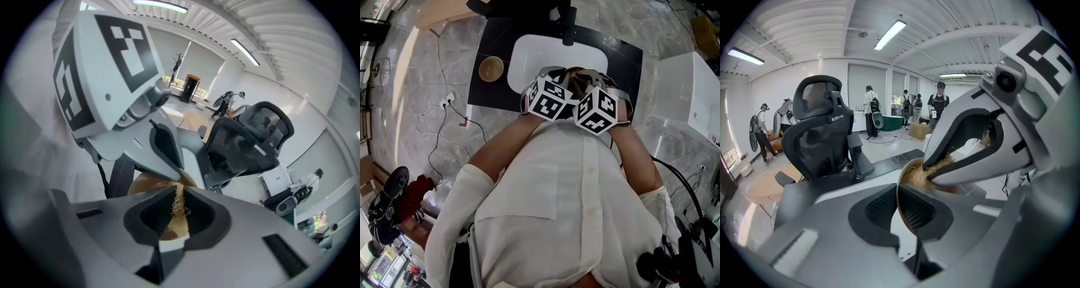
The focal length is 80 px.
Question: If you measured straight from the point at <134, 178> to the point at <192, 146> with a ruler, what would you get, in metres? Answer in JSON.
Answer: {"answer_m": 0.367}

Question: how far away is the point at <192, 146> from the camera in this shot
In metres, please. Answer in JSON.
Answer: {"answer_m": 0.528}

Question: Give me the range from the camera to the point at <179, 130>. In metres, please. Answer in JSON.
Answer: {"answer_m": 0.590}

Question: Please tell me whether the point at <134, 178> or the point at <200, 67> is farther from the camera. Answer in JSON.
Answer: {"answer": "point at <200, 67>"}

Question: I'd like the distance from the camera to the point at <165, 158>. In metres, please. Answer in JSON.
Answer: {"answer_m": 0.123}

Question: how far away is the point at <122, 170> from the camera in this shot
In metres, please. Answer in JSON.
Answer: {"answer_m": 0.276}

